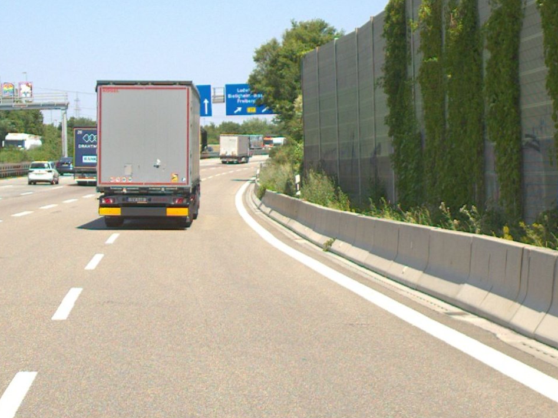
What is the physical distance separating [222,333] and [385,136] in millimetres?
34406

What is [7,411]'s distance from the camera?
13.2 m

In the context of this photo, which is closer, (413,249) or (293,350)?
(293,350)

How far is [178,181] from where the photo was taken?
53115mm

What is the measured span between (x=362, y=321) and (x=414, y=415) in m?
8.47

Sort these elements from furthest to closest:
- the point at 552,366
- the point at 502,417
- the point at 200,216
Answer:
the point at 200,216, the point at 552,366, the point at 502,417

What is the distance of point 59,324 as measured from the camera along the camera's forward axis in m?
20.8

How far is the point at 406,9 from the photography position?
45.1 meters

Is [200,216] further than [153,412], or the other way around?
[200,216]

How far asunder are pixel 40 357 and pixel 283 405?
13.4 ft

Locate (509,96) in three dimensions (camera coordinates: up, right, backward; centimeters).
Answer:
(177, 366, -3223)

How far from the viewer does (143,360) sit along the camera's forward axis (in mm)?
16919

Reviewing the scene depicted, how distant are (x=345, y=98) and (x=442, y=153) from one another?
69.8 ft

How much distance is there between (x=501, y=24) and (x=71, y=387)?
835 inches

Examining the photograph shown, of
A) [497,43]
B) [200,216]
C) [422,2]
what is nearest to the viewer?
[497,43]

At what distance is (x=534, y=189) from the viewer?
102 ft

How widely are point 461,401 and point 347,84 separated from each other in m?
47.6

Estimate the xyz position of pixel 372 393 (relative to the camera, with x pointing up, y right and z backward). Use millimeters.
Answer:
(-1307, 663, -14392)

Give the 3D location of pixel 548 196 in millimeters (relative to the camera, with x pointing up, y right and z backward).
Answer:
(187, 4054, -30580)

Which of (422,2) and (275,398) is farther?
(422,2)

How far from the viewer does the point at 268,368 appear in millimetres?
16250

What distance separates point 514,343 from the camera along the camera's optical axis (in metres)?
18.8

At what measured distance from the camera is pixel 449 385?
49.2 ft
